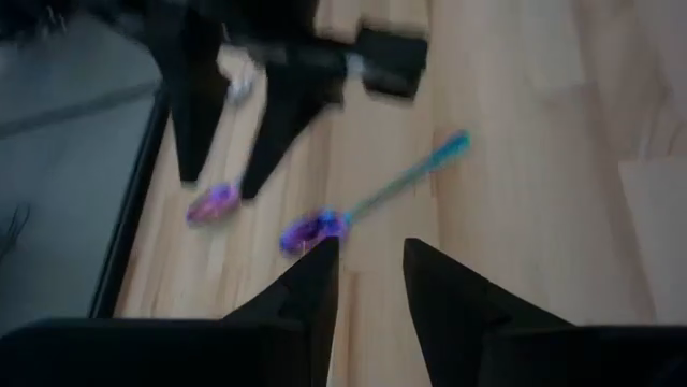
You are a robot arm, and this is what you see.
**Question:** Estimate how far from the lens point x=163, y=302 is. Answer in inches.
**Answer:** 16 inches

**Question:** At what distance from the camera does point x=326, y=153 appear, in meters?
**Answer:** 0.39 meters

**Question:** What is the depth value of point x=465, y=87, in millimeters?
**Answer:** 349 millimeters

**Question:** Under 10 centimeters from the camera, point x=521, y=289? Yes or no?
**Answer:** no

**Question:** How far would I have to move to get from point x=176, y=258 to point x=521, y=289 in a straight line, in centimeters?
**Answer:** 37 centimeters

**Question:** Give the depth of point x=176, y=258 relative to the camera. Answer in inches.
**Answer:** 16 inches

